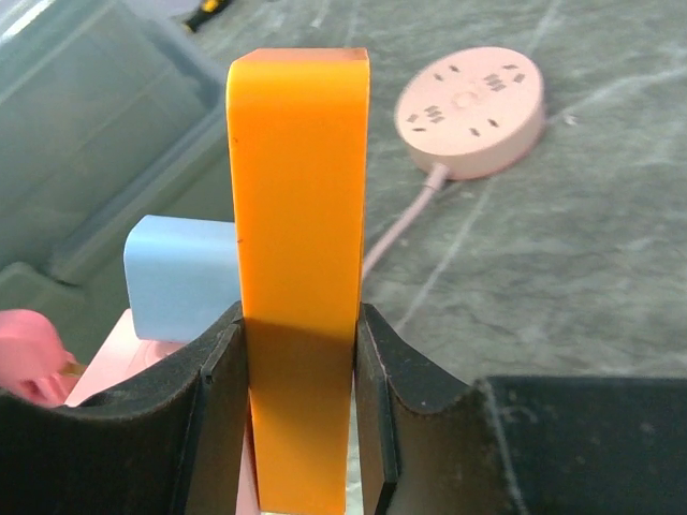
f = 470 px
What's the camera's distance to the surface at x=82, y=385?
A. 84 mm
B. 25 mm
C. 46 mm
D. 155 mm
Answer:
D
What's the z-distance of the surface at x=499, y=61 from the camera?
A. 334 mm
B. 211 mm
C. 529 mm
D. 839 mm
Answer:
A
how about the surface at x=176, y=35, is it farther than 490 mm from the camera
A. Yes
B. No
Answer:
B
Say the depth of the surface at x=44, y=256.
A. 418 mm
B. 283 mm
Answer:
B
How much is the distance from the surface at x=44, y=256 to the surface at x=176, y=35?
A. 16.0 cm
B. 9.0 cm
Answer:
A
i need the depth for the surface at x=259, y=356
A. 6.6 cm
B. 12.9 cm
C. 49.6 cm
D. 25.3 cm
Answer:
B
